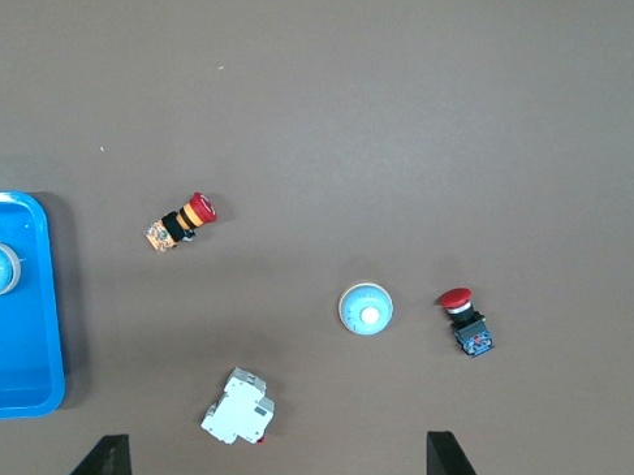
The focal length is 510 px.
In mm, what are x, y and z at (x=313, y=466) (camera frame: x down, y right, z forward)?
(292, -5, 628)

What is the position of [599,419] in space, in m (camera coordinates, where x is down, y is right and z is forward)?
(0.236, 0.365, 0.640)

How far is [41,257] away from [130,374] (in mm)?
174

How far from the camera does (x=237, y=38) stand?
584mm

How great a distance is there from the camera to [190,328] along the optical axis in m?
0.608

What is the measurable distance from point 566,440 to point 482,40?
51.1cm

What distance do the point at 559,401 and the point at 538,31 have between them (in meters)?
0.455

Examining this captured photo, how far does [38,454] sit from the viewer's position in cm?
61.1

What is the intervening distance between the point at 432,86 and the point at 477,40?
73mm

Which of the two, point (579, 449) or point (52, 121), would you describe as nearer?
point (52, 121)

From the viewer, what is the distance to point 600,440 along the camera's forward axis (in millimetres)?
642

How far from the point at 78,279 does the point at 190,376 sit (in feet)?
0.587

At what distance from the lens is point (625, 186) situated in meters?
0.618

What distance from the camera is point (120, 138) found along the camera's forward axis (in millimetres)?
587

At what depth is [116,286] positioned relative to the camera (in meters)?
0.600

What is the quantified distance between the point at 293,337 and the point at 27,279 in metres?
0.325

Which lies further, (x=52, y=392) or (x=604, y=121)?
(x=604, y=121)

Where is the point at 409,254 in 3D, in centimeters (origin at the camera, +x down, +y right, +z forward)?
(2.1, 11.2, 61.3)

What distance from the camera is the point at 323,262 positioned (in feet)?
1.999

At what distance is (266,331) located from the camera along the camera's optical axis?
2.010ft

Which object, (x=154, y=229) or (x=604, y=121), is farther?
(x=604, y=121)
